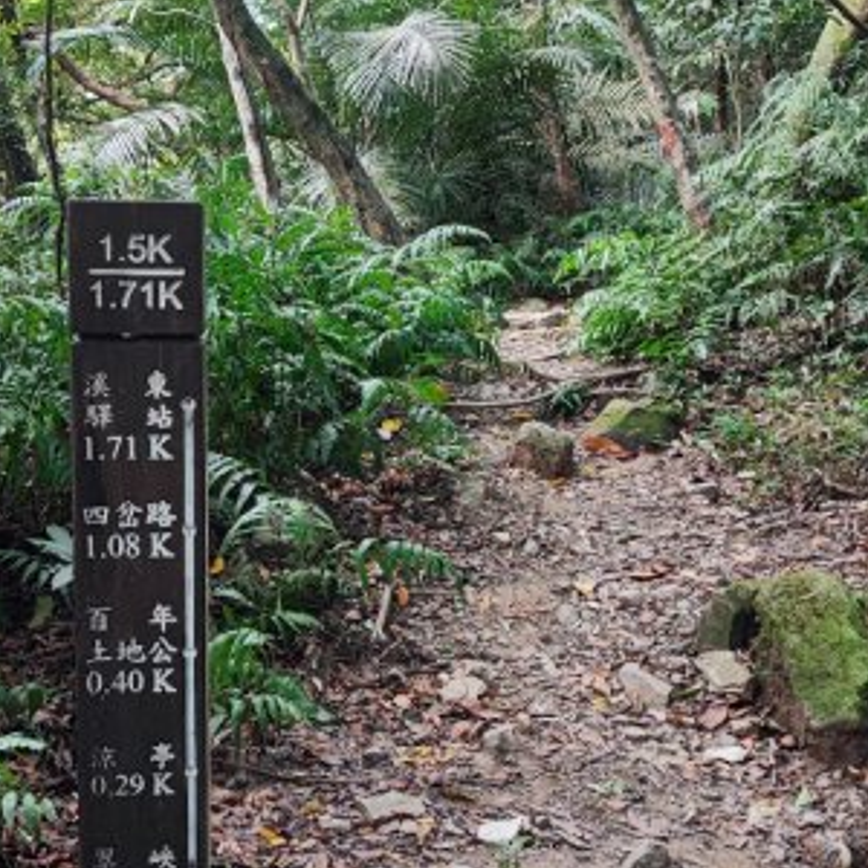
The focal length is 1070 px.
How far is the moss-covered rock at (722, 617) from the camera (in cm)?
378.3
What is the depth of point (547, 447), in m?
5.449
